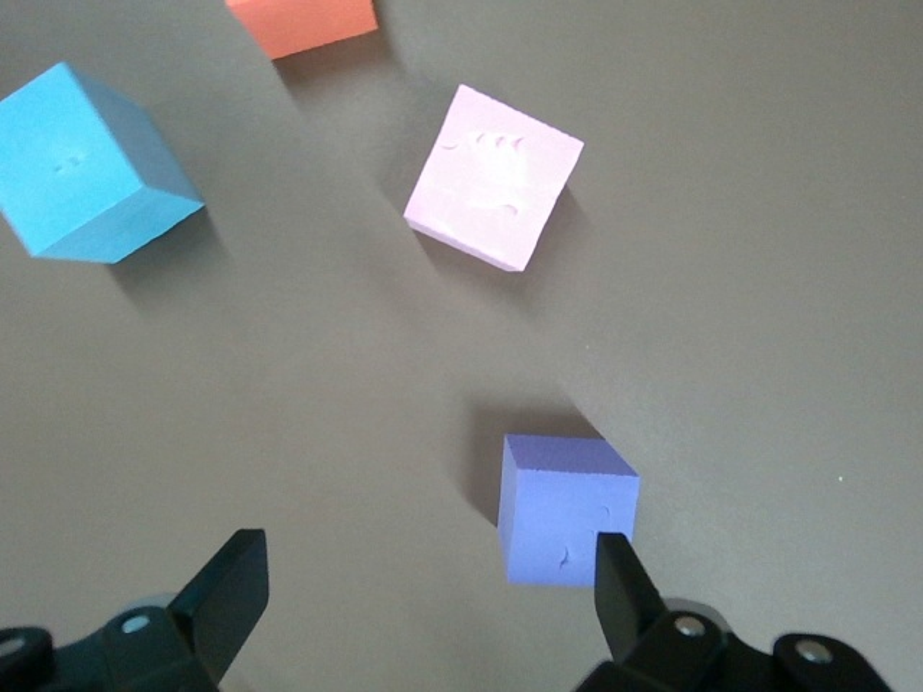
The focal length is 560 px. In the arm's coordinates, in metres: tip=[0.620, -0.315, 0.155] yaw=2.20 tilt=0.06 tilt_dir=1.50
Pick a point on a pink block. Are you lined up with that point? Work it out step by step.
Pink block: pixel (498, 166)
Spot straight below the gripper: (436, 426)
Error right in the image ≈ 0.032 m
Error up in the image ≈ 0.132 m
Image right, in the arm's axes = (cos(yaw), sin(yaw)) = (cos(2.20), sin(2.20)) = (-0.589, 0.808)
Image up, in the arm's axes = (-sin(yaw), cos(yaw)) = (-0.808, -0.589)
Move = error right · image right + error up · image up = 0.032 · (-0.589, 0.808) + 0.132 · (-0.808, -0.589) = (-0.126, -0.052) m
New position = tip + move = (0.620, -0.315) + (-0.126, -0.052) = (0.494, -0.367) m
Length of the move = √((-0.126)² + (-0.052)²) = 0.136 m
Lined up (within 0.02 m)? 0.136 ≥ 0.02, so no
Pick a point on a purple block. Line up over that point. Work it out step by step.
Purple block: pixel (568, 489)
Spot straight below the gripper: (436, 426)
Error right in the image ≈ 0.063 m
Error up in the image ≈ -0.017 m
Image right, in the arm's axes = (cos(yaw), sin(yaw)) = (cos(2.20), sin(2.20)) = (-0.589, 0.808)
Image up, in the arm's axes = (-sin(yaw), cos(yaw)) = (-0.808, -0.589)
Move = error right · image right + error up · image up = 0.063 · (-0.589, 0.808) + (-0.017) · (-0.808, -0.589) = (-0.023, 0.061) m
New position = tip + move = (0.620, -0.315) + (-0.023, 0.061) = (0.597, -0.254) m
Length of the move = √((-0.023)² + 0.061²) = 0.065 m
Lined up already (within 0.02 m)? 0.065 ≥ 0.02, so no
